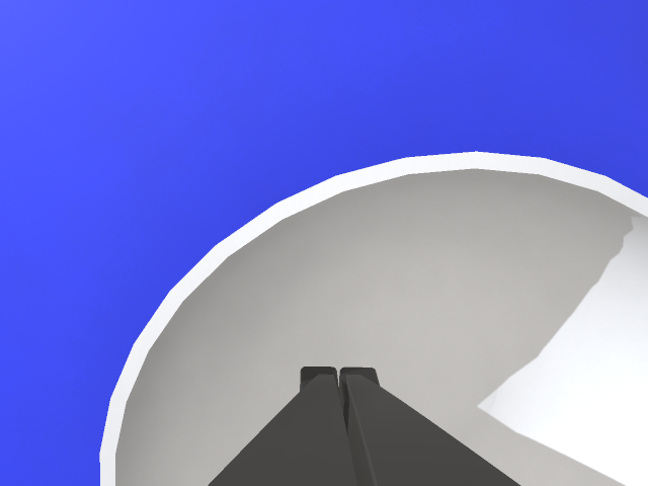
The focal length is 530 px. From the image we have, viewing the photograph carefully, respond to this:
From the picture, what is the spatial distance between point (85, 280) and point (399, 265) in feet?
0.276

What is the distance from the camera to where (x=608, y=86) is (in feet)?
0.453

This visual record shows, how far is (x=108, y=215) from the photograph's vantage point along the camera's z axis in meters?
0.138

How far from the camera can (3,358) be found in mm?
147

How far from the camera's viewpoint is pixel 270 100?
133 millimetres

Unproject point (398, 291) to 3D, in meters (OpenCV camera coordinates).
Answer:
(0.020, 0.013, 0.145)

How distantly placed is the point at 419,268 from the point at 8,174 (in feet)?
0.355

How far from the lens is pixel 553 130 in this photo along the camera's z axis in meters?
0.140

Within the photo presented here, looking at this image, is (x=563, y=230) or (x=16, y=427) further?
(x=16, y=427)

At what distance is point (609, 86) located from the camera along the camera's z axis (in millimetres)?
138

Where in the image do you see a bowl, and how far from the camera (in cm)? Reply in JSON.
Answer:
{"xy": [417, 303], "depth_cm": 14.6}

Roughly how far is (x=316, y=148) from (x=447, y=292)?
0.053m

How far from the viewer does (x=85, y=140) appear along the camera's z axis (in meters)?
0.132

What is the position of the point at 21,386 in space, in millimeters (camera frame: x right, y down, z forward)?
(-85, 40, 149)

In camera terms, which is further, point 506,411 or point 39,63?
point 506,411

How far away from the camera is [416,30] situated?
0.429ft
